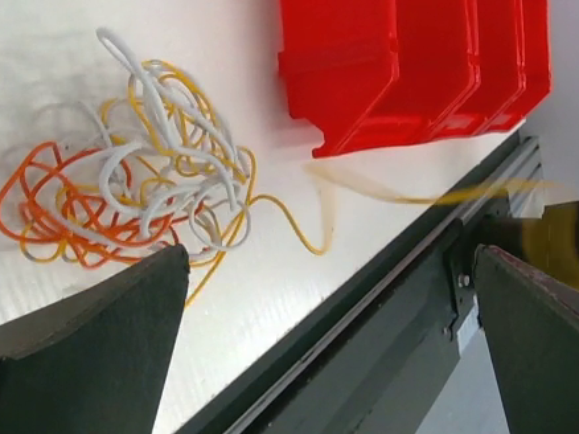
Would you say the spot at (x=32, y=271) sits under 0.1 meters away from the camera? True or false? false
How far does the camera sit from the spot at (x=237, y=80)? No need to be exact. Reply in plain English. Seen from the camera, the spot at (x=237, y=80) lies at a depth of 0.28 meters.
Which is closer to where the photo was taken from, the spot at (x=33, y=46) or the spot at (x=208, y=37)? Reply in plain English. Of the two, the spot at (x=33, y=46) and the spot at (x=208, y=37), the one nearest the camera is the spot at (x=33, y=46).
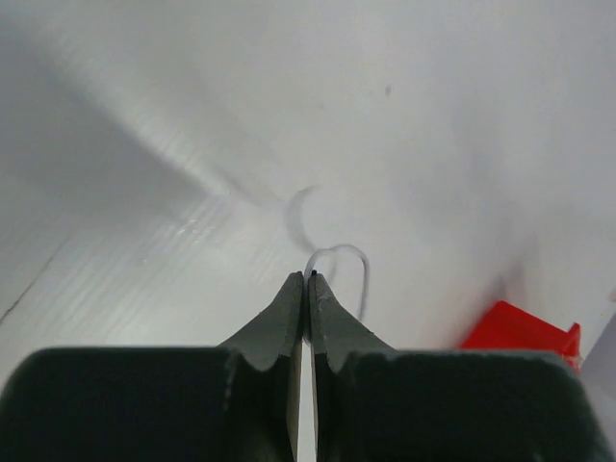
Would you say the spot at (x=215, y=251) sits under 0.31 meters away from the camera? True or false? true
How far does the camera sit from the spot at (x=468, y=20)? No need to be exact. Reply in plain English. Seen from the camera, the spot at (x=468, y=20) lies at a depth of 0.24 meters.
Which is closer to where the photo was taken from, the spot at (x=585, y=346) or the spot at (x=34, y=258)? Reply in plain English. Of the two, the spot at (x=585, y=346) and the spot at (x=34, y=258), the one nearest the camera is the spot at (x=34, y=258).
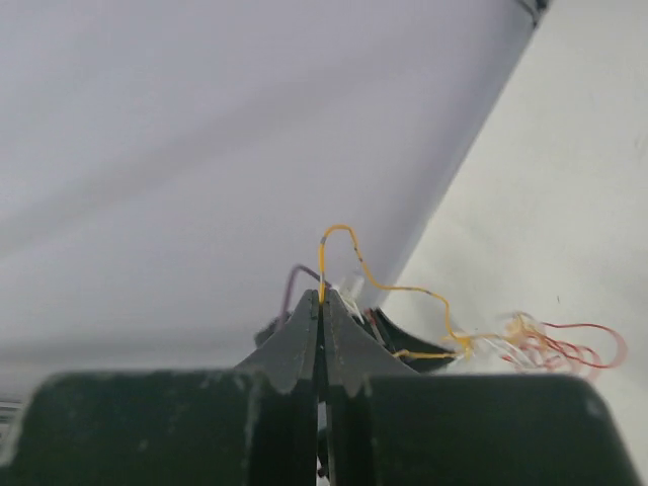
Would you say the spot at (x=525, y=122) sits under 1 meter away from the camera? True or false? true
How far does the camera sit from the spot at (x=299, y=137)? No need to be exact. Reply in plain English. Seen from the camera, the spot at (x=299, y=137) lies at a depth of 0.68 meters.
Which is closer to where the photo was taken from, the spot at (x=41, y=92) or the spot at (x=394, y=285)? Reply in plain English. Of the two, the spot at (x=41, y=92) and the spot at (x=394, y=285), the one nearest the camera is the spot at (x=41, y=92).
